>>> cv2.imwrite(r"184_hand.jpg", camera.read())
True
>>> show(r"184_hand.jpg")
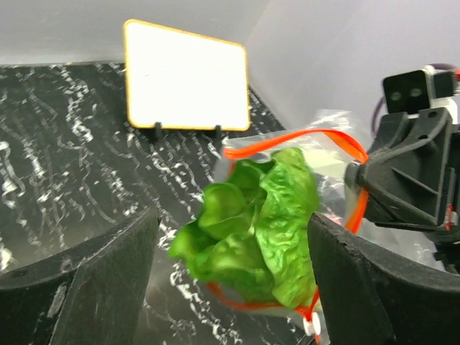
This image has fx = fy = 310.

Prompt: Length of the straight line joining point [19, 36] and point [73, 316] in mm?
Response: 682

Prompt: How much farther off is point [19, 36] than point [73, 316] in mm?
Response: 507

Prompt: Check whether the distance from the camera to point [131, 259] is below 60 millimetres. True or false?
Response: False

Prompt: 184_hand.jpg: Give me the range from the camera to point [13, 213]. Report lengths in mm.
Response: 440

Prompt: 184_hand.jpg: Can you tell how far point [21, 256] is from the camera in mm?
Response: 415

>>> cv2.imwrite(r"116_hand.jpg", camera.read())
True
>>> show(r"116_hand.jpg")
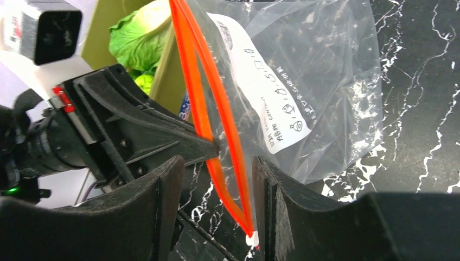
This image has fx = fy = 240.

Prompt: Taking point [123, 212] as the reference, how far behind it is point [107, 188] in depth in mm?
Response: 127

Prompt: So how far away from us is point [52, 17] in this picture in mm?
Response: 163

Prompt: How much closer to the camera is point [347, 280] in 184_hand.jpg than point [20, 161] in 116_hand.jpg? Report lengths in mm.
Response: 130

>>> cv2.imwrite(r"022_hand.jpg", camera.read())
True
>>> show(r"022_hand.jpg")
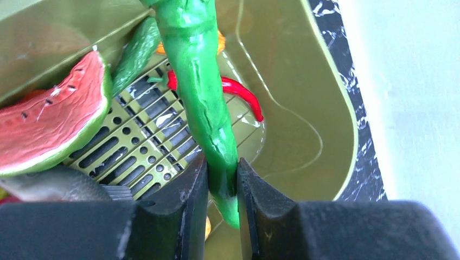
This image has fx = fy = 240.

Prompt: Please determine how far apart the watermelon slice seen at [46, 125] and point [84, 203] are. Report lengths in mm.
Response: 207

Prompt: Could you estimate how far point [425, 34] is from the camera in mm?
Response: 410

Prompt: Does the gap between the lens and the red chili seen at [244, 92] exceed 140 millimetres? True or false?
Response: True

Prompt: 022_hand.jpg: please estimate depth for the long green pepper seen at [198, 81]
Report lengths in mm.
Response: 92

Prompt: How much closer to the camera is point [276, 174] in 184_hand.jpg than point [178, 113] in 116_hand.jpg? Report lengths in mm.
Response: 231

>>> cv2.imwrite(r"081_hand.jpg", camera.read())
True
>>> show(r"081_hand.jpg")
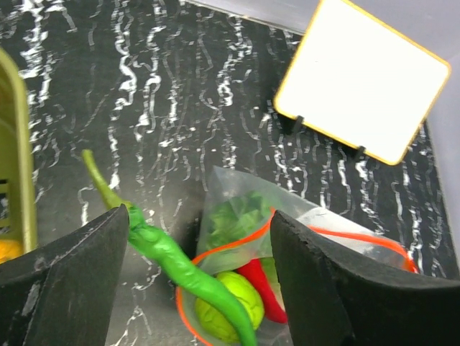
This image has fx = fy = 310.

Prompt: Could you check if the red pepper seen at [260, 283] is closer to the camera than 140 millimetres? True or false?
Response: False

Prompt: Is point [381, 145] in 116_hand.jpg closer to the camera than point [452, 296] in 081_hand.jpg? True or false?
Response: False

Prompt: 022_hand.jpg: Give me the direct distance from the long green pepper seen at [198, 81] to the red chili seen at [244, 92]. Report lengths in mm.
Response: 237

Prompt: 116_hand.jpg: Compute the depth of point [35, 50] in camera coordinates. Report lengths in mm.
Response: 164

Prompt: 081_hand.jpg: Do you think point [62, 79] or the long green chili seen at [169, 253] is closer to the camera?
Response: long green chili seen at [169, 253]

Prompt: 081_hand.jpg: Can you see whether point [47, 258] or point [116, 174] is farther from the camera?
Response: point [116, 174]

